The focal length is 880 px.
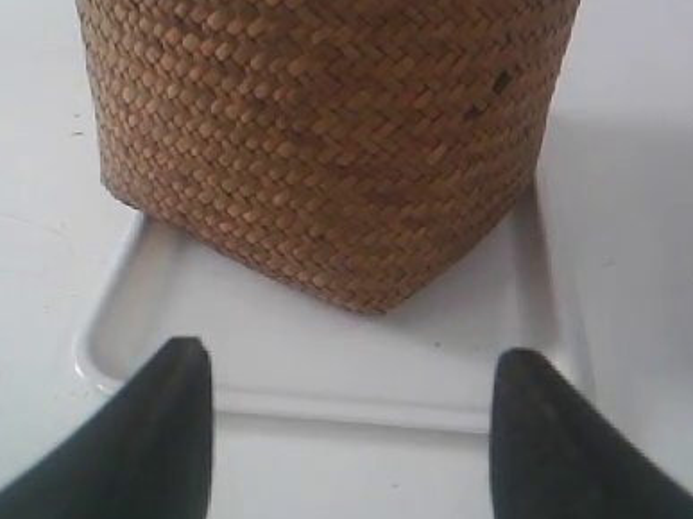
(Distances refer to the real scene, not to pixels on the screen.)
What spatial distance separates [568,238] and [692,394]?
0.316ft

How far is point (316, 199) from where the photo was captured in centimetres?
30.1

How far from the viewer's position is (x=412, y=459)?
0.303m

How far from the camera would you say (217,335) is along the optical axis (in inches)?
13.72

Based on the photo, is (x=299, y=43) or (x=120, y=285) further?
(x=120, y=285)

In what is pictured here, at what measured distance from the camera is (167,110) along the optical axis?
0.296 m

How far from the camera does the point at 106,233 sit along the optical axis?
1.272 feet

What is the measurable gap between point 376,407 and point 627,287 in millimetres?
132

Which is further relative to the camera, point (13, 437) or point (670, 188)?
point (670, 188)

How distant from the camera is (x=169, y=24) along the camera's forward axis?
26.9cm

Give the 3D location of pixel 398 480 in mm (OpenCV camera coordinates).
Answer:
(17, 72, 297)

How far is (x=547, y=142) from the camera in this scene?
1.557 ft

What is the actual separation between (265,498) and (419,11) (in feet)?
0.526

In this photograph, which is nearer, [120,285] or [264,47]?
[264,47]

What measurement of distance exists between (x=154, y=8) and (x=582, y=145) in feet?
0.912

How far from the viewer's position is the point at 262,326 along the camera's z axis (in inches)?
13.90

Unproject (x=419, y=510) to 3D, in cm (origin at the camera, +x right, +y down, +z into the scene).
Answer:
(2.3, 7.9, 28.8)

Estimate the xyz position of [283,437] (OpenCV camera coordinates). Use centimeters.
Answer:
(-2.1, 6.1, 31.0)

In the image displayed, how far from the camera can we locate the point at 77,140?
1.439 feet

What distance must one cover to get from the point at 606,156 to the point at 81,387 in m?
0.291

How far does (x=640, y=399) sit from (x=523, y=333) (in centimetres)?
4.8
